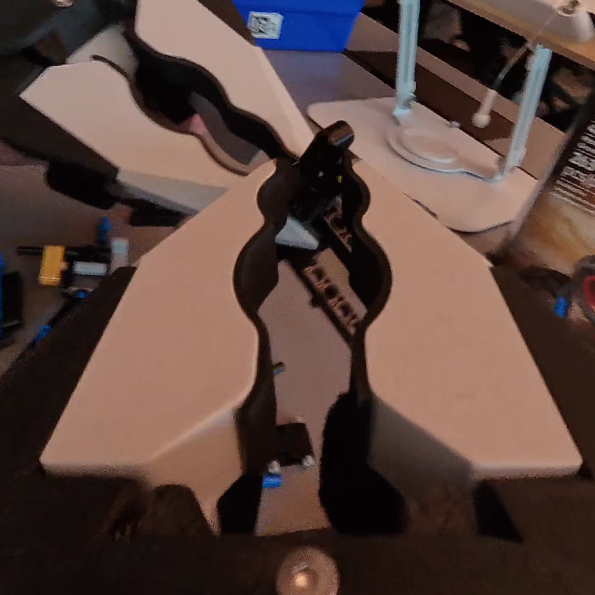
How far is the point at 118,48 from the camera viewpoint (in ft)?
0.593

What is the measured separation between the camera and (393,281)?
0.301 ft

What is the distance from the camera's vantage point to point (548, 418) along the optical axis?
71 mm

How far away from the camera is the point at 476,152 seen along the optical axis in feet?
1.738

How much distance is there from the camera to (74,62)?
0.535 feet

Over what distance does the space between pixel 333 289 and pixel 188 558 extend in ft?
0.416

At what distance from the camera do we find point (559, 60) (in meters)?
1.835

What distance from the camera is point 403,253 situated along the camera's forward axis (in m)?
0.097

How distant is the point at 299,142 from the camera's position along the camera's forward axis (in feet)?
0.538

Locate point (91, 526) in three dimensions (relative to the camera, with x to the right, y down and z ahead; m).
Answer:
(-0.022, 0.023, 0.063)

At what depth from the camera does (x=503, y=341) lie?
0.266ft

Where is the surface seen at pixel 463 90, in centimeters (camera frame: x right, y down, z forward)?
(22.6, -28.8, 67.6)

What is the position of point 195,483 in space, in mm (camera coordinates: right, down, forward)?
(-13, 22, 73)
